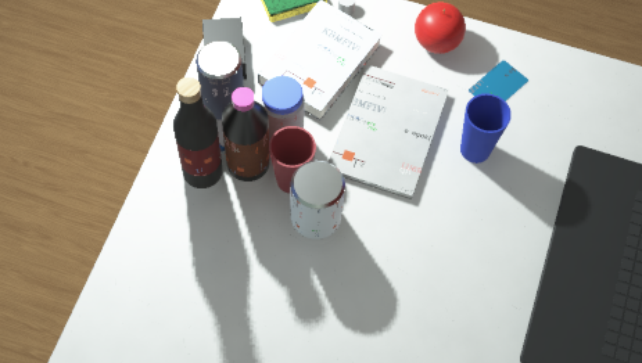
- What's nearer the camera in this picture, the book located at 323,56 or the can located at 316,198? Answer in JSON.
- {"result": "can"}
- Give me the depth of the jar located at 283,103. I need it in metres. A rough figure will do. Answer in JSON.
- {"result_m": 1.4}
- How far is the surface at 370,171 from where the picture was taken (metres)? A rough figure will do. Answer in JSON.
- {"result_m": 1.4}
